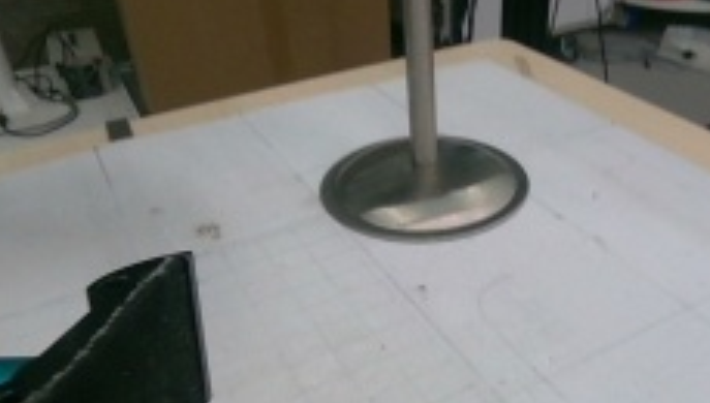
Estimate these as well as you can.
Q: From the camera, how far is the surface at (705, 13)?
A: Approximately 2685mm.
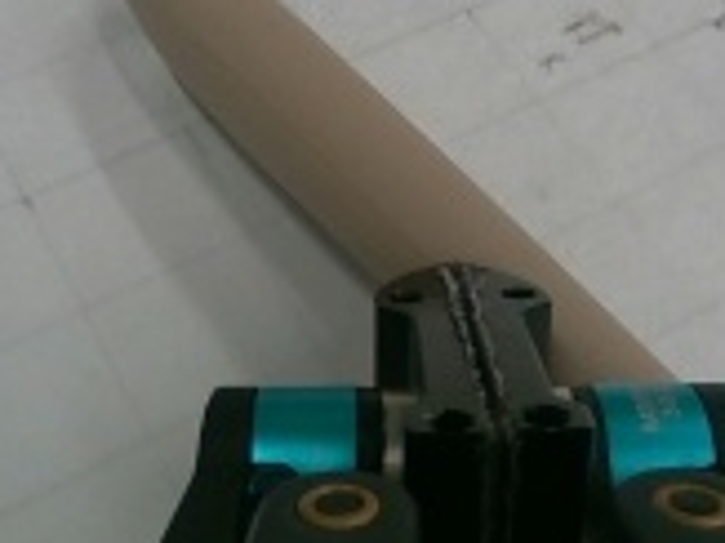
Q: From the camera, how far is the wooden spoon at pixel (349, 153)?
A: Approximately 111mm.
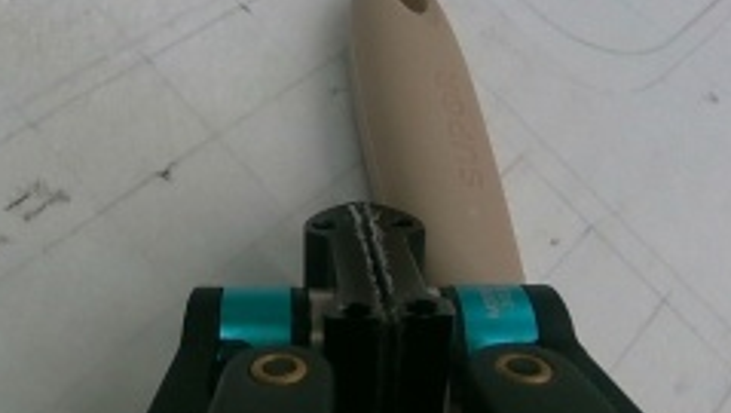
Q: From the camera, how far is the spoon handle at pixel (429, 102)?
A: Approximately 104mm.
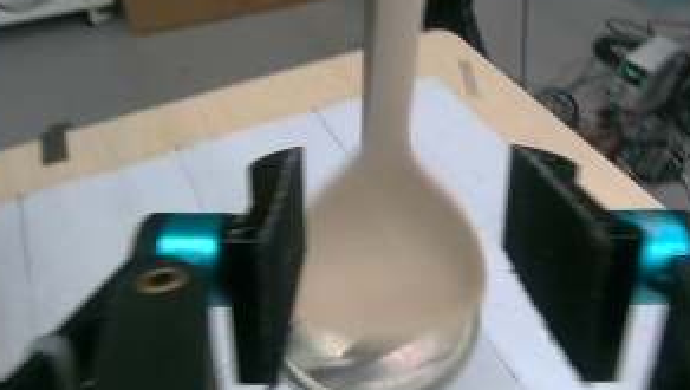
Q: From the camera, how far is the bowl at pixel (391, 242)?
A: Approximately 211mm.
